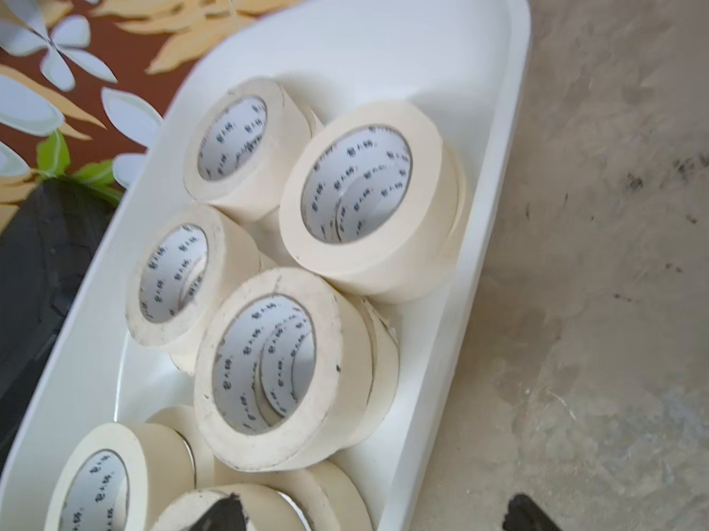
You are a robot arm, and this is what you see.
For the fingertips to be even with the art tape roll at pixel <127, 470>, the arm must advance 4.4in.
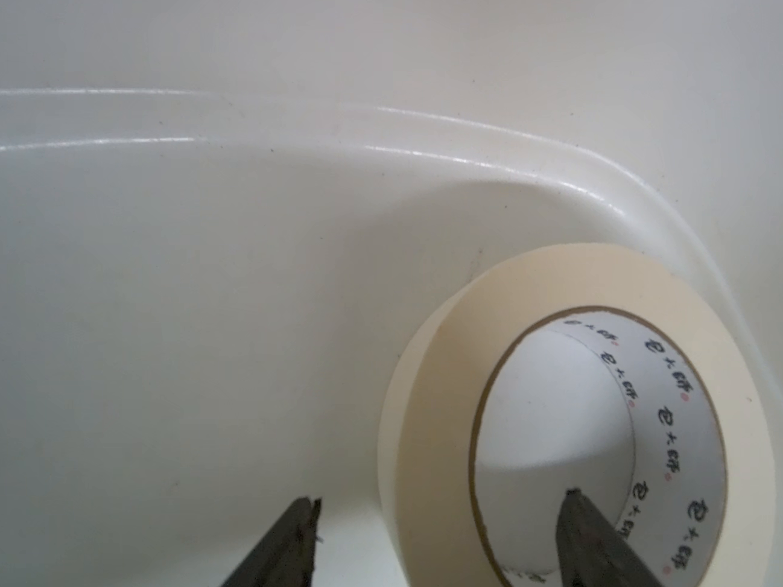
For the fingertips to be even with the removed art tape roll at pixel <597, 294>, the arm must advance 1.8in.
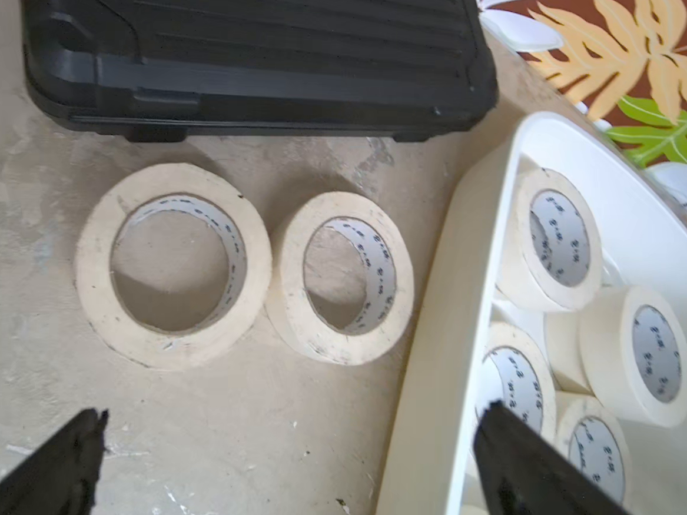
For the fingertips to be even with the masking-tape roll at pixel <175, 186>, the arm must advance 6.5in.
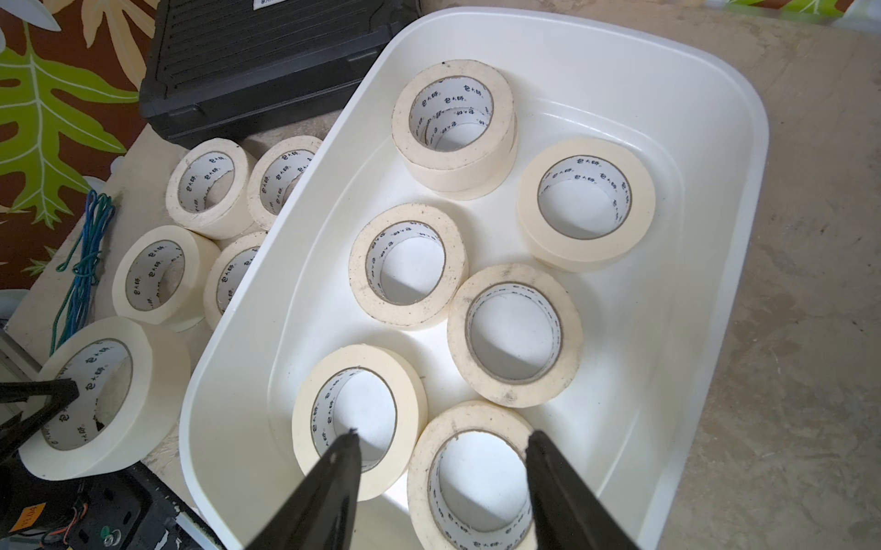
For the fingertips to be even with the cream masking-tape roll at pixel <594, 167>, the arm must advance 9.8in.
